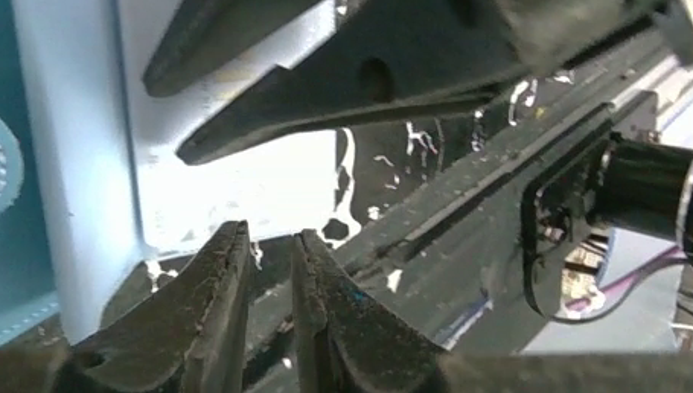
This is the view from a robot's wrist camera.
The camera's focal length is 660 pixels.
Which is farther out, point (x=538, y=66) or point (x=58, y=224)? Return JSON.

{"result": "point (x=58, y=224)"}

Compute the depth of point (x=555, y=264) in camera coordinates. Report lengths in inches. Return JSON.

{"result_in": 18.0}

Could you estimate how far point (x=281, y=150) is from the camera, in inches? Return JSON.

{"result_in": 7.8}

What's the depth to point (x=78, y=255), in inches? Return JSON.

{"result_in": 6.2}

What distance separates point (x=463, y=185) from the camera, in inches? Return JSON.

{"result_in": 14.0}

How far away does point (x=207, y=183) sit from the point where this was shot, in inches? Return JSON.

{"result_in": 7.6}

